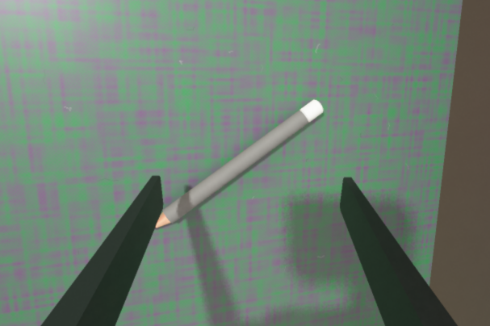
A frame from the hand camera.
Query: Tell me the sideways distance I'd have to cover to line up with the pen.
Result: About 0.7 cm left, I think.
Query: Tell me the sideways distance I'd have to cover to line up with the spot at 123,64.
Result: About 6.5 cm left, I think.
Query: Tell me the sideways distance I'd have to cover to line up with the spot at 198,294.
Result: About 3.3 cm left, I think.
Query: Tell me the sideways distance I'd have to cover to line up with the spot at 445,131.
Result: About 13.4 cm right, I think.
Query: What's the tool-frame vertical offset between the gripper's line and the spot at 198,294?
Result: Move 8.4 cm down.
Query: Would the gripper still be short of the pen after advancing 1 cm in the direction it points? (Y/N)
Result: Y
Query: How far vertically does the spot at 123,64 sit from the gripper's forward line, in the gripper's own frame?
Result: 5.2 cm up in the wrist view.
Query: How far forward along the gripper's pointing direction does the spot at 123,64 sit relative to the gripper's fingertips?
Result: Around 3.7 cm forward.
